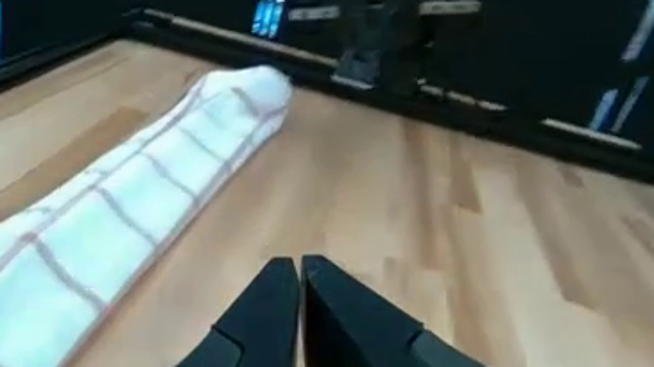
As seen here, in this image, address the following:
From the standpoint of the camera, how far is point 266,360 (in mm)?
65

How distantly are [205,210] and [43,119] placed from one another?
18.3cm

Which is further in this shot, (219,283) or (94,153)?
(94,153)

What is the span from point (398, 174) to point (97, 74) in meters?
0.337

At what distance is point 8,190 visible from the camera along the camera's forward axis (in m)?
0.370

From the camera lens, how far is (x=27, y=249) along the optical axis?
10.12 inches

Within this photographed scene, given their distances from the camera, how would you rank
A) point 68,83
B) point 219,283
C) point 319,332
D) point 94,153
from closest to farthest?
point 319,332
point 219,283
point 94,153
point 68,83

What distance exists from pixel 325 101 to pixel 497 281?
1.156 ft

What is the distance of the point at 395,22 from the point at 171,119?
0.708 ft

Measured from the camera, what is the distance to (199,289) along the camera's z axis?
1.106 feet

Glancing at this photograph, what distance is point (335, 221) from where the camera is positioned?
18.05 inches

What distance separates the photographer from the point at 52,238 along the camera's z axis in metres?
0.276

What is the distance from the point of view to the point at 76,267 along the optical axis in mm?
279

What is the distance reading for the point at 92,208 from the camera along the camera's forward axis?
31.1 centimetres

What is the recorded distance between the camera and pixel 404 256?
1.443ft

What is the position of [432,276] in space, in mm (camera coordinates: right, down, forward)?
(73, 67, 426)

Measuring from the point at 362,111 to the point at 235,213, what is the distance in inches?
13.10

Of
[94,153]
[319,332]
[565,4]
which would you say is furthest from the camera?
[565,4]

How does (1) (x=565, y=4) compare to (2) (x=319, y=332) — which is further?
(1) (x=565, y=4)

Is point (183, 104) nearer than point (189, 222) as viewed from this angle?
No

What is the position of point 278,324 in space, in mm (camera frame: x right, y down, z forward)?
(-6, 18, 75)

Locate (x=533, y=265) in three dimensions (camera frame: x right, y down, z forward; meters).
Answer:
(0.161, 0.066, 0.484)

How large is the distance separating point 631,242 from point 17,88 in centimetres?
59.8
